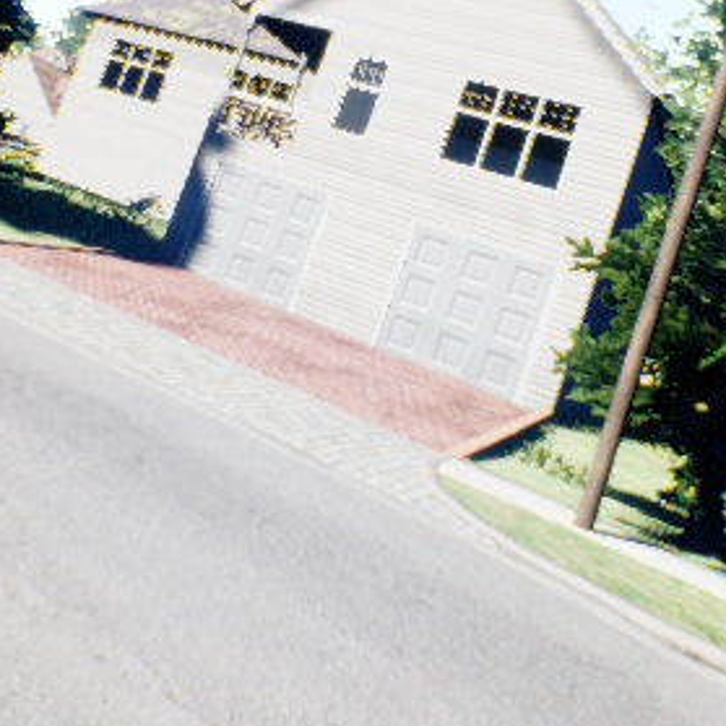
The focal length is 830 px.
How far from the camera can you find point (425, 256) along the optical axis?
18094mm

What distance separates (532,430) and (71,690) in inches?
507

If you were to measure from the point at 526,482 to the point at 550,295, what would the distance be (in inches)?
239

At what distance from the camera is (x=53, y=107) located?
201ft

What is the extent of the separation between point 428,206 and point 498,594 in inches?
492

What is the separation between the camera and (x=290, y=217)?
63.6 ft

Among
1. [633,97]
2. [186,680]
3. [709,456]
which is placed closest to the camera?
[186,680]

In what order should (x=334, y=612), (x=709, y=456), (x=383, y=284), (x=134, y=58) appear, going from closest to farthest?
(x=334, y=612), (x=709, y=456), (x=383, y=284), (x=134, y=58)

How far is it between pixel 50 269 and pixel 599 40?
12.0 metres

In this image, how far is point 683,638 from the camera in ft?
23.5

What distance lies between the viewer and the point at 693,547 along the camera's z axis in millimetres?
11652

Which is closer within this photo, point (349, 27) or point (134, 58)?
point (349, 27)

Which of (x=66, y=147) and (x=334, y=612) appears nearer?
(x=334, y=612)

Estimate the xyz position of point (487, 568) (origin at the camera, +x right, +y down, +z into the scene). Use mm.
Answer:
(1013, 1564, 7223)

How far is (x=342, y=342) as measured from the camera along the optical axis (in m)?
17.6

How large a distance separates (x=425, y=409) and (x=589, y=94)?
786 centimetres

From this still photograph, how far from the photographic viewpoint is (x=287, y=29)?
67.2 ft

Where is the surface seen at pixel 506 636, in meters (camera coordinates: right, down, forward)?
(0.93, 1.69, 5.91)

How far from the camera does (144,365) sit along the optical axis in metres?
9.97

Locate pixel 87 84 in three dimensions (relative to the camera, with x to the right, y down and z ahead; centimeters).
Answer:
(-979, -989, 2822)

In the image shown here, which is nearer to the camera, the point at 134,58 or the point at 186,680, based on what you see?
the point at 186,680

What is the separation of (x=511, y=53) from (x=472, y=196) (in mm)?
3341

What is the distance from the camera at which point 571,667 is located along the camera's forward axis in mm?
5822
